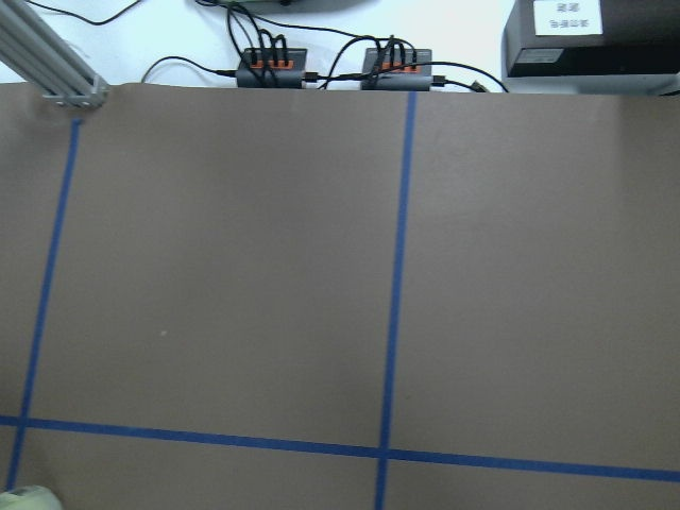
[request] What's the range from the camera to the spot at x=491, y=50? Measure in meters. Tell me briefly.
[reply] The spot at x=491, y=50 is at a depth of 0.686 m.
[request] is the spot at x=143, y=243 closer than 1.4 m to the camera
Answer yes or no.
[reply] yes
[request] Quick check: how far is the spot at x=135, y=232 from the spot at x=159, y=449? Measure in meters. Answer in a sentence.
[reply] The actual distance between the spot at x=135, y=232 and the spot at x=159, y=449 is close to 0.244 m.
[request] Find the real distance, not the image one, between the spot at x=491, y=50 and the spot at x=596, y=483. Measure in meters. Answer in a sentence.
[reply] The Euclidean distance from the spot at x=491, y=50 to the spot at x=596, y=483 measures 0.553 m.
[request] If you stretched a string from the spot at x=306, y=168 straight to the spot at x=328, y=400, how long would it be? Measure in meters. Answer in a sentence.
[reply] The Euclidean distance from the spot at x=306, y=168 to the spot at x=328, y=400 measures 0.260 m.
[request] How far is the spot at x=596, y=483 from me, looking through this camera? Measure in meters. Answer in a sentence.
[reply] The estimated depth of the spot at x=596, y=483 from the camera is 0.480 m.
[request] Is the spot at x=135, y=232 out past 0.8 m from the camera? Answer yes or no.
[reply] no
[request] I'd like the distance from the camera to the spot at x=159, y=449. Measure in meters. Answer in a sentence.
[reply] From the lens, the spot at x=159, y=449 is about 0.522 m away.
